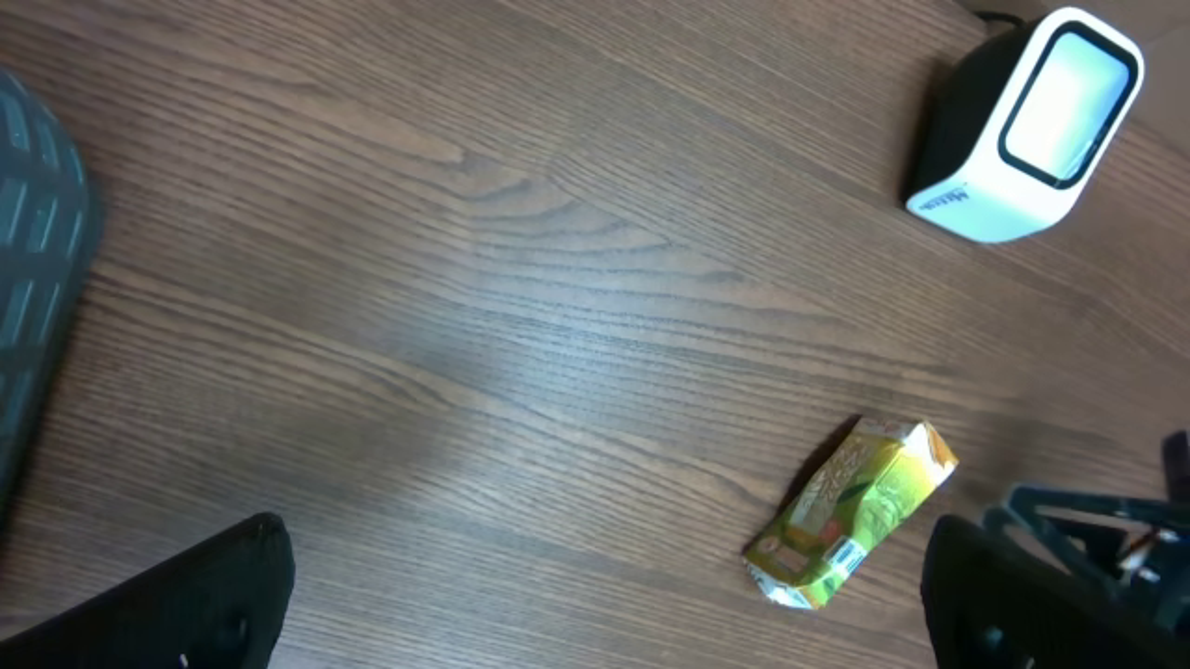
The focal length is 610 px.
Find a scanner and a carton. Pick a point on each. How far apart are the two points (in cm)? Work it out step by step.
Scanner: pixel (1023, 127), depth ≈ 36.5 cm
Carton: pixel (854, 515), depth ≈ 34.1 cm
Gap across the image ≈ 25.7 cm
Depth gap = 36.5 - 34.1 = 2.4 cm
Straight-line distance = √(gap across the image² + depth gap²) = √(25.7² + 2.4²) = 25.8 cm
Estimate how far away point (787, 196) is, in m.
0.398
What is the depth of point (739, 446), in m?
0.384
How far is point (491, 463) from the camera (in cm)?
33.8
